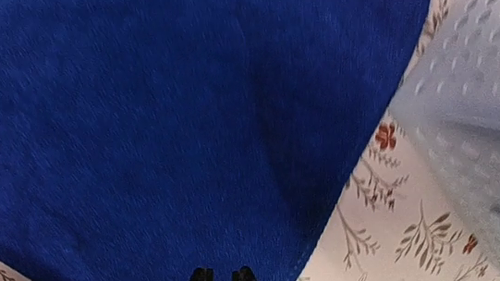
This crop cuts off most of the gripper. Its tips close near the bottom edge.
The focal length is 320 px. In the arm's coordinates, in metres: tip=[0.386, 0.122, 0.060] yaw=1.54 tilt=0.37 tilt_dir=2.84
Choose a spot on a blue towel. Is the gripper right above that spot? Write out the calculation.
Blue towel: at (159, 78)
Spot straight below the gripper: (210, 223)
Gap right in the picture ≈ -0.020 m
Gap up in the picture ≈ 0.066 m
Picture right, in the arm's axes = (cos(yaw), sin(yaw)) = (cos(1.54), sin(1.54)) = (0.031, 1.000)
Picture up, in the arm's axes = (-sin(yaw), cos(yaw)) = (-1.000, 0.031)
Move = gap right × picture right + gap up × picture up = -0.020 × (0.031, 1.000) + 0.066 × (-1.000, 0.031) = (-0.067, -0.018) m
Goal = tip + move = (0.386, 0.122) + (-0.067, -0.018) = (0.319, 0.104) m
Length of the move = √((-0.067)² + (-0.018)²) = 0.069 m
Lined up (within 0.02 m)? 0.069 ≥ 0.02, so no
